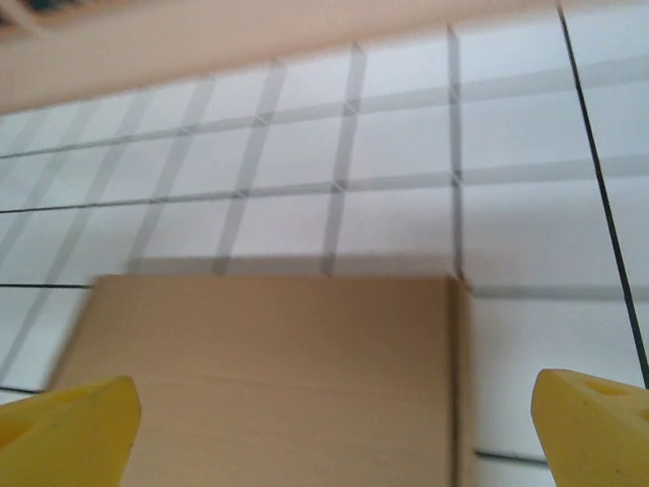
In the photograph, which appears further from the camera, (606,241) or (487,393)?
(606,241)

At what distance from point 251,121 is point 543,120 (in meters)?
0.287

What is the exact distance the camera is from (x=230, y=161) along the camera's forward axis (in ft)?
1.372

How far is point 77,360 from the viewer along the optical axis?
0.949 feet

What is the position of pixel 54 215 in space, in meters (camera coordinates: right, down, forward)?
(-0.316, -0.038, 0.464)

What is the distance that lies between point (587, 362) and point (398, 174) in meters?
0.195

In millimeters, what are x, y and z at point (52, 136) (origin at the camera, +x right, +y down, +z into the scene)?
(-383, -157, 559)

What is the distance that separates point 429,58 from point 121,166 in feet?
1.208

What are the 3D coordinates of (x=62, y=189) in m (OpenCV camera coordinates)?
(-0.321, -0.072, 0.487)

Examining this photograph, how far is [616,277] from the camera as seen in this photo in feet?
0.829

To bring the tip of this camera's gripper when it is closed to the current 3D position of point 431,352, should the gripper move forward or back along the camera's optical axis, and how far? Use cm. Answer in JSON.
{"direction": "forward", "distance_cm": 13.3}

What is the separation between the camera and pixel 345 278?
0.265 meters

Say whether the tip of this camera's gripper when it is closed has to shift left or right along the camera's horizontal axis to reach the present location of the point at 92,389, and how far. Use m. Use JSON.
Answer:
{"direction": "left", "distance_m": 0.050}

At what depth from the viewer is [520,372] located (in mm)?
242

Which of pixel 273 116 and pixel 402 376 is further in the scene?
pixel 273 116

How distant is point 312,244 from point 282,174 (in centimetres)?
9.0

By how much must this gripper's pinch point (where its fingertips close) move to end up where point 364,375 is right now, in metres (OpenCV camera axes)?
(0.021, 0.039, 0.136)

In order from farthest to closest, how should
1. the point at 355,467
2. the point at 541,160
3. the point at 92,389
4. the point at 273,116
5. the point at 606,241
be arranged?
1. the point at 273,116
2. the point at 541,160
3. the point at 606,241
4. the point at 355,467
5. the point at 92,389

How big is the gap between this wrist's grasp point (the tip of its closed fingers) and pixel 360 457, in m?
0.144

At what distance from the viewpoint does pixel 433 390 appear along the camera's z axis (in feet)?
0.710

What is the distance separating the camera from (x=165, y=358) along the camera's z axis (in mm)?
267

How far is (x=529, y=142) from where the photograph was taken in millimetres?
322

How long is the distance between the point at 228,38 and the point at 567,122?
0.379 m

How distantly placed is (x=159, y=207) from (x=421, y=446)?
0.337m

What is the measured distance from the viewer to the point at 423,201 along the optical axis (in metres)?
0.324

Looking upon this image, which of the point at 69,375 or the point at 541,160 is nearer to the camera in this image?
the point at 69,375

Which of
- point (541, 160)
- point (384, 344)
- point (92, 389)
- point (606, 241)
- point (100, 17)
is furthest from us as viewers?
point (100, 17)
